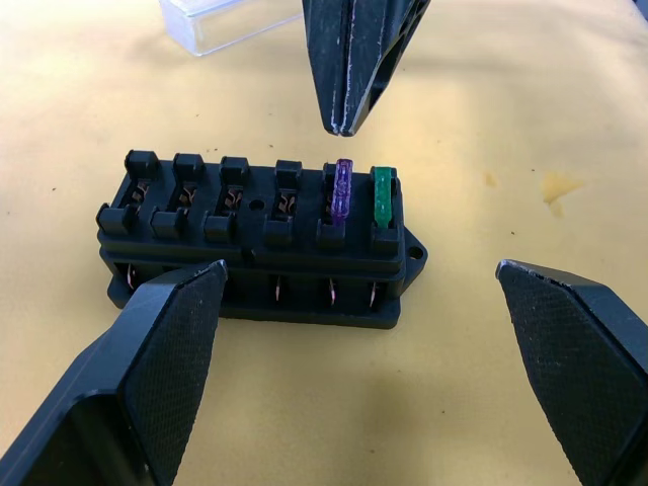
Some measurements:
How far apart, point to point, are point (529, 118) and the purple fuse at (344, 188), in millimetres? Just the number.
131
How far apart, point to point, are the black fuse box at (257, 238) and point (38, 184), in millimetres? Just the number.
112
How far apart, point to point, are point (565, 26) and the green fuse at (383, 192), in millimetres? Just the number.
229
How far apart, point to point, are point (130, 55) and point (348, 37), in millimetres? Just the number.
186
